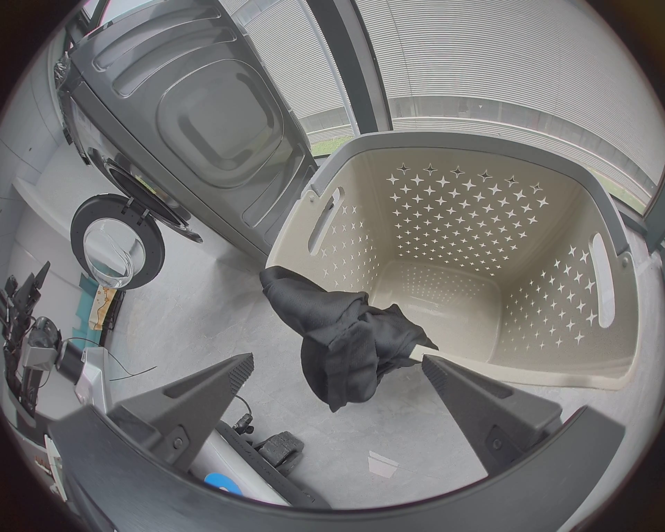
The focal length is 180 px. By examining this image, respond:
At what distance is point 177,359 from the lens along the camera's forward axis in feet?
2.180

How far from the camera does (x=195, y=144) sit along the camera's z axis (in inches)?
9.50

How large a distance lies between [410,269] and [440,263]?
0.082 metres

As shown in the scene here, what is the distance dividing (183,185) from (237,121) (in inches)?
7.33

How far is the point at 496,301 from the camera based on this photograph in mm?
338

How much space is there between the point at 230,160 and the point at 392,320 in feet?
1.350

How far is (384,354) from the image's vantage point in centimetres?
12.2

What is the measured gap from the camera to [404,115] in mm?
509

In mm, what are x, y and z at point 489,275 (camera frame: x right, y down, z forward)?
(383, 25, 351)

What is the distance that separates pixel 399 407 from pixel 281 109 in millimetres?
797

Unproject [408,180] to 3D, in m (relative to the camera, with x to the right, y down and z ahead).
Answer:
(0.123, -0.138, 0.263)

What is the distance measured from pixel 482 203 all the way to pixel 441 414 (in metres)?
0.433

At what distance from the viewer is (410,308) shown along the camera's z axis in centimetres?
42.9

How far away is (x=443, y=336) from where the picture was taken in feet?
1.206

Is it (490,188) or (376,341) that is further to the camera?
(490,188)

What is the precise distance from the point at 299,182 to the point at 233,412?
0.788 m

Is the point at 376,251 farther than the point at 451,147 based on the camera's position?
Yes

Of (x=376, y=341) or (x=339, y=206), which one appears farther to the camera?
(x=339, y=206)

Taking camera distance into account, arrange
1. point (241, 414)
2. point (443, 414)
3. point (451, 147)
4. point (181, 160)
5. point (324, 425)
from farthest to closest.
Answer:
1. point (241, 414)
2. point (324, 425)
3. point (443, 414)
4. point (181, 160)
5. point (451, 147)

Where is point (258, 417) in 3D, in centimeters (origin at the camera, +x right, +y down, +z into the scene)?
(-22.7, 46.5, 42.5)

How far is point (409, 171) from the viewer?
0.247 m

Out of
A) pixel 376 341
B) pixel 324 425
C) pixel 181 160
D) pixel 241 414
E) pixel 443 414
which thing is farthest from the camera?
pixel 241 414

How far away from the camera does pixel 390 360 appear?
12.4 centimetres
